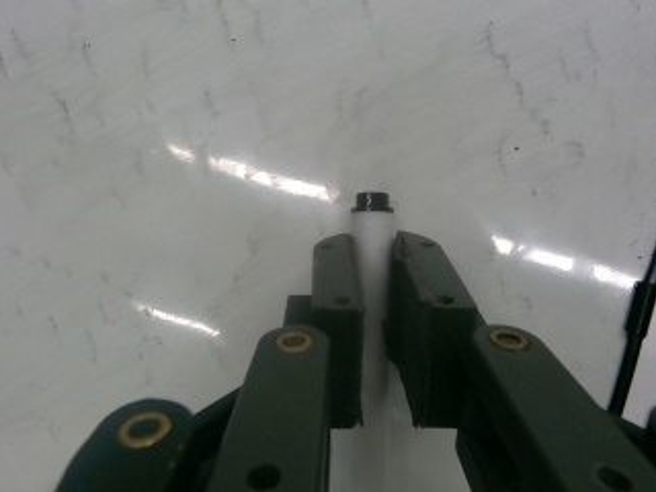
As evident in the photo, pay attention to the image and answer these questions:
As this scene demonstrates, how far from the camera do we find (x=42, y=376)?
0.127 meters

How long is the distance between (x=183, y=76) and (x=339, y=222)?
2.38 inches

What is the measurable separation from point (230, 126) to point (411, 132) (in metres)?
0.048

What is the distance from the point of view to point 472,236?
0.356 feet

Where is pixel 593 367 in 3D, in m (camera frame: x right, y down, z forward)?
(0.062, 0.028, 0.102)

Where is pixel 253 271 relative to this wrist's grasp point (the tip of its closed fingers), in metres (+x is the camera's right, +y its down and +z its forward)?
(-0.030, 0.000, 0.006)

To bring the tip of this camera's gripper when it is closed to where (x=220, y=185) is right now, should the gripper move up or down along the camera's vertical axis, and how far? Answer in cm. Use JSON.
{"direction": "up", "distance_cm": 2.3}

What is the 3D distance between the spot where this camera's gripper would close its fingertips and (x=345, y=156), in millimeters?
30

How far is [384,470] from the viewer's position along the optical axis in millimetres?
91

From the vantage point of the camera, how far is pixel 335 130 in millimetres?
116

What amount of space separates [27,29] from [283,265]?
0.106 metres

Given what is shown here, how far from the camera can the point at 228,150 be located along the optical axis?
121mm

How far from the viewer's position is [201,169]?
12.2 cm

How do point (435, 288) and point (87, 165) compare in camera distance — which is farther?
point (87, 165)

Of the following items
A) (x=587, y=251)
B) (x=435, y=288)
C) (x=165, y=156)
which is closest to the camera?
(x=435, y=288)

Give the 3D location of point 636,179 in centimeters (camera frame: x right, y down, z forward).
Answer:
(7.2, -1.6, 10.2)

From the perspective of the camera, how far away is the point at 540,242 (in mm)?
106

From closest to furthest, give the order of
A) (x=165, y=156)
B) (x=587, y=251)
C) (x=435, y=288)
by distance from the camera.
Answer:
(x=435, y=288) → (x=587, y=251) → (x=165, y=156)

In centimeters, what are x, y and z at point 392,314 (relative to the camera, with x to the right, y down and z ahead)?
(1.3, 1.4, 9.1)

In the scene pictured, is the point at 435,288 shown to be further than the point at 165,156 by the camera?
No

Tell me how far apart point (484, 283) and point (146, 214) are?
0.300 feet

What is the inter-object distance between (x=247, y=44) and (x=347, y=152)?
4.2cm

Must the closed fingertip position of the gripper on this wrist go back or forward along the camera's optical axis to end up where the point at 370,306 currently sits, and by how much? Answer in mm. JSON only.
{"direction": "back", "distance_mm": 20}

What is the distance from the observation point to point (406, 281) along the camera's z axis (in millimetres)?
82

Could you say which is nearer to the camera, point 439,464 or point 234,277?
point 439,464

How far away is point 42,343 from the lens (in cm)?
12.7
